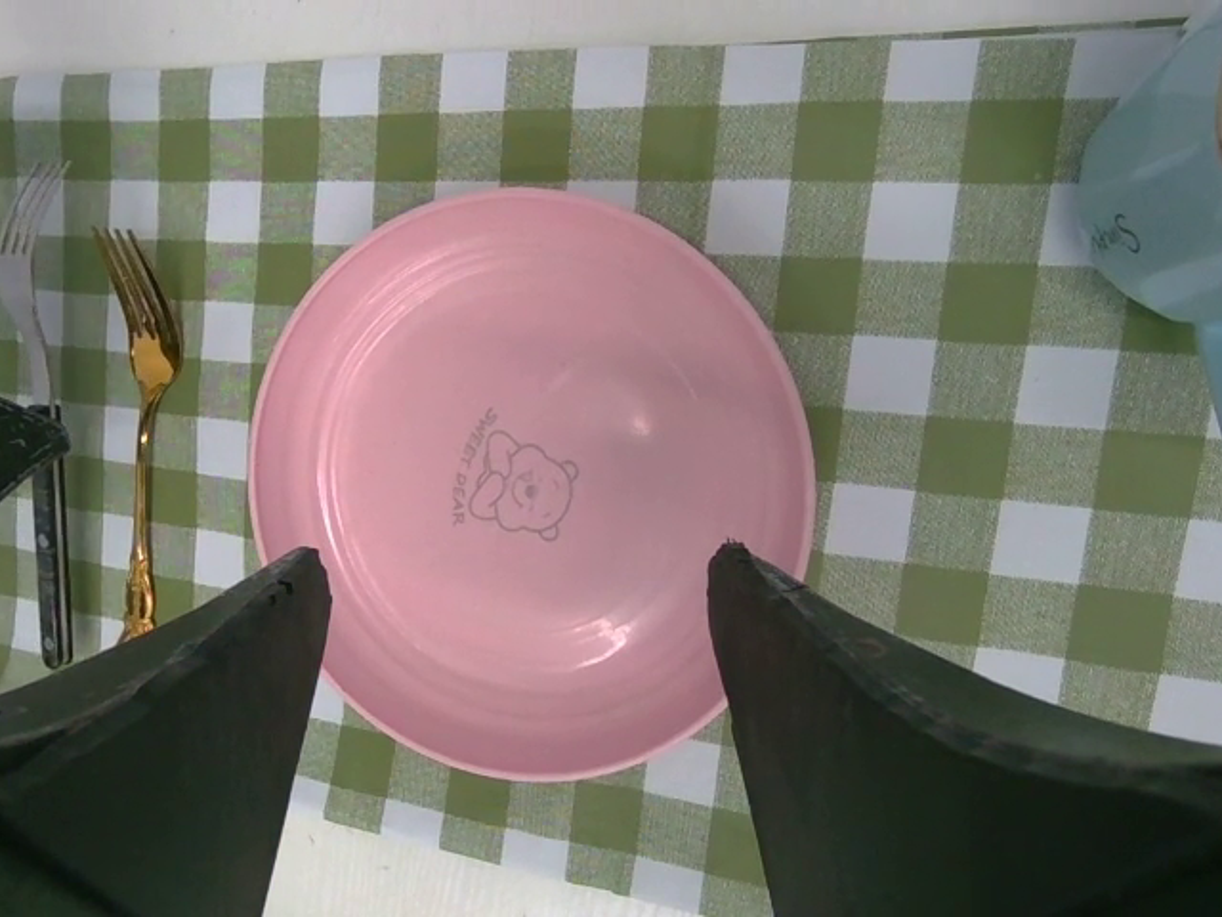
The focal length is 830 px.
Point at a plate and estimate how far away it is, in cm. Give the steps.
Position in the image: (529, 428)
Edge pixels: (382, 727), (669, 233)
Size in pixels = sqrt((669 - 382)**2 + (727 - 233)**2) = 571 px
Real size ~ 20.0 cm
Distance = focal length * real size / size in pixels = 830 * 20.0 / 571 = 29.1 cm
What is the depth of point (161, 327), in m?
0.343
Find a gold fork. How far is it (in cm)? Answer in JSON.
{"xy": [147, 310], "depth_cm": 34.2}
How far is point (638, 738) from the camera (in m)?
0.277
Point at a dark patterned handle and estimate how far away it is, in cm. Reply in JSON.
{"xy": [52, 526], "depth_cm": 36.8}
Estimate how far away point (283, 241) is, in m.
0.326
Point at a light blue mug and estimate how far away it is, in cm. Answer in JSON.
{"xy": [1209, 157], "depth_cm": 14.5}
